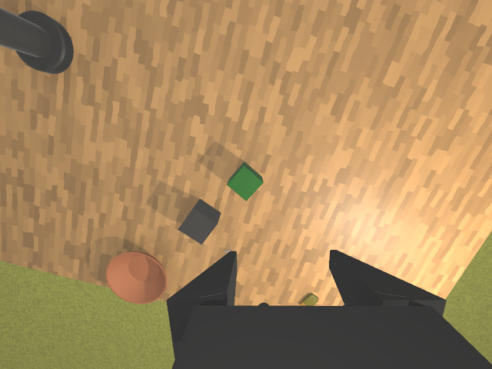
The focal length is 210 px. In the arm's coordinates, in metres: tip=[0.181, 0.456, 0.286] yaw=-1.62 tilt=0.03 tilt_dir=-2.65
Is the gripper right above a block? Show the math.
Block: at (245, 181)
Where the gripper would land: (261, 174)
Gap right in the image ~ -0.031 m
Gap up in the image ~ -0.001 m
Image right, in the arm's axes = (cos(yaw), sin(yaw)) = (cos(-1.62), sin(-1.62)) = (-0.049, -0.999)
Image up, in the arm's axes = (-sin(yaw), cos(yaw)) = (0.999, -0.049)
Move = gap right * image right + gap up * image up = -0.031 * (-0.049, -0.999) + (-0.001) * (0.999, -0.049) = (0.001, 0.031) m
New position = tip + move = (0.181, 0.456) + (0.001, 0.031) = (0.182, 0.487) m
Length of the move = sqrt(0.001**2 + 0.031**2) = 0.031 m
Lined up (within 0.02 m)? 0.031 >= 0.02, so no
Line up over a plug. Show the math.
Plug: at (309, 300)
Where the gripper would land: (261, 174)
Gap right in the image ~ 0.109 m
Gap up in the image ~ -0.306 m
Image right, in the arm's axes = (cos(yaw), sin(yaw)) = (cos(-1.62), sin(-1.62)) = (-0.049, -0.999)
Image up, in the arm's axes = (-sin(yaw), cos(yaw)) = (0.999, -0.049)
Move = gap right * image right + gap up * image up = 0.109 * (-0.049, -0.999) + (-0.306) * (0.999, -0.049) = (-0.311, -0.094) m
New position = tip + move = (0.181, 0.456) + (-0.311, -0.094) = (-0.130, 0.362) m
Length of the move = sqrt((-0.311)**2 + (-0.094)**2) = 0.325 m
Lined up before the move (within 0.02 m)? 0.325 >= 0.02, so no
